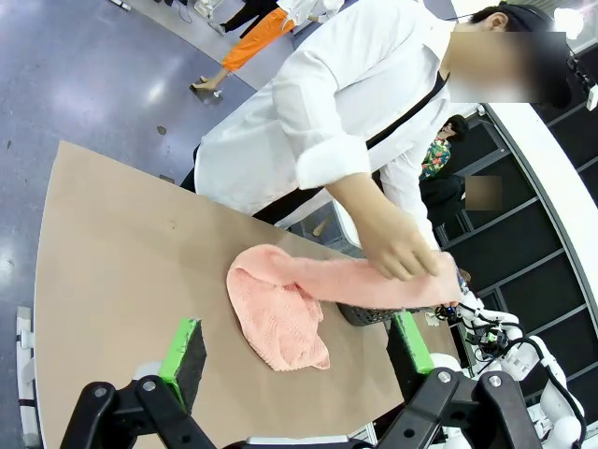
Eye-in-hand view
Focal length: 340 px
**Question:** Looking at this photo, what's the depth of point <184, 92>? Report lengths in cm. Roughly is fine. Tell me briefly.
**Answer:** Seen from the camera, point <184, 92> lies at a depth of 252 cm.

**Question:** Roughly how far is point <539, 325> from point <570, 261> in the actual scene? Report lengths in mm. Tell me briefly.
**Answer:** The distance of point <539, 325> from point <570, 261> is about 877 mm.

